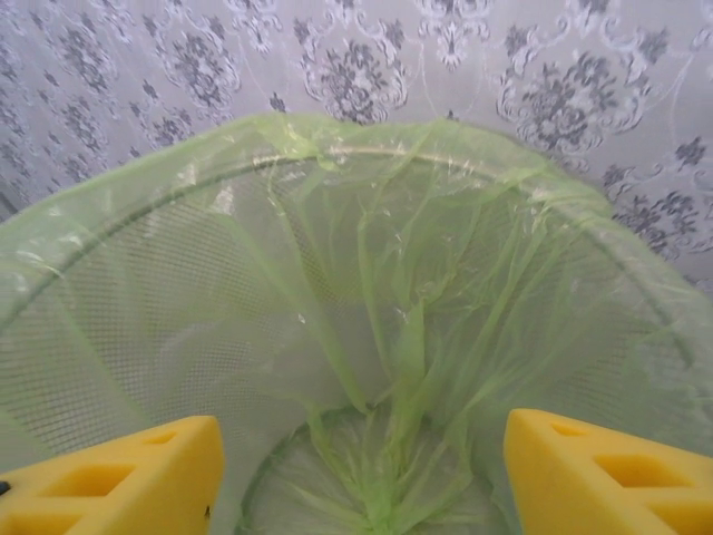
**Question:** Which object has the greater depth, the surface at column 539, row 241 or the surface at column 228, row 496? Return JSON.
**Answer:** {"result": "surface at column 228, row 496"}

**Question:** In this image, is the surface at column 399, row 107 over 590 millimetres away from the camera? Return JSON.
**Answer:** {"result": false}

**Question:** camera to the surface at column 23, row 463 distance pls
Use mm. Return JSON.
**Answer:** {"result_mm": 166}

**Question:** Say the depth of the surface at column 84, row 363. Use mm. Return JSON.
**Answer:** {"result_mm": 178}

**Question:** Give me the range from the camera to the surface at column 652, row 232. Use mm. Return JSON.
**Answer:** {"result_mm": 240}

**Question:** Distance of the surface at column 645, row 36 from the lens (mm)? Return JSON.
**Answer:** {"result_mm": 180}

